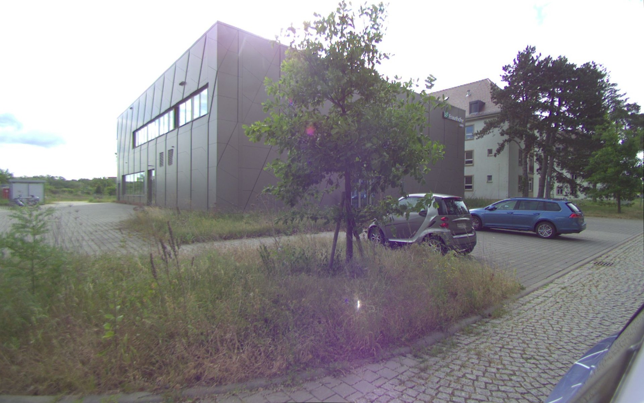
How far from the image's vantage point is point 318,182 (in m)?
6.83

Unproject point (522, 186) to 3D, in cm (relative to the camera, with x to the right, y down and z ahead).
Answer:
(2816, -154, 4591)

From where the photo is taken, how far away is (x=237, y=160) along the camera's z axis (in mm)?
18303

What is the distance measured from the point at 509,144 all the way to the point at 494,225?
114 feet

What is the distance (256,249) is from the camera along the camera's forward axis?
294 inches

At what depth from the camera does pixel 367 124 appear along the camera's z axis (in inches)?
215

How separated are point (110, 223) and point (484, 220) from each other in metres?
15.5

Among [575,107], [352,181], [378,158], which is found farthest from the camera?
[575,107]

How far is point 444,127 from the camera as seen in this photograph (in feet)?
106

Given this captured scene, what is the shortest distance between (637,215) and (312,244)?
29101mm

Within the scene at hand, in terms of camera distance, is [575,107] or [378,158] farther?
[575,107]

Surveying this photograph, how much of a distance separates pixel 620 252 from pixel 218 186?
637 inches

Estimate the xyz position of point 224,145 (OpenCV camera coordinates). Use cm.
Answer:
(-498, -269, 1789)

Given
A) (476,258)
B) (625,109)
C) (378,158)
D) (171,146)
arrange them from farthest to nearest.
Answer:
(625,109)
(171,146)
(476,258)
(378,158)

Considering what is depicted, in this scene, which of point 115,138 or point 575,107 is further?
point 115,138

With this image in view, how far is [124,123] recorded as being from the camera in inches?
1412

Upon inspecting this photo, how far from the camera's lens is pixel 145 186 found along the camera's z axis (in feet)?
94.9

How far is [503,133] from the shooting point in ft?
121

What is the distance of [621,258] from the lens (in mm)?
8565

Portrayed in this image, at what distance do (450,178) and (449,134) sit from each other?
13.9 ft

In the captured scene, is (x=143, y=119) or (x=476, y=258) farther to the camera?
(x=143, y=119)

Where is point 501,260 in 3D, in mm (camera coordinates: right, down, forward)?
(4462, 1460, 8059)

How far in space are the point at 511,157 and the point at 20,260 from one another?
48814mm
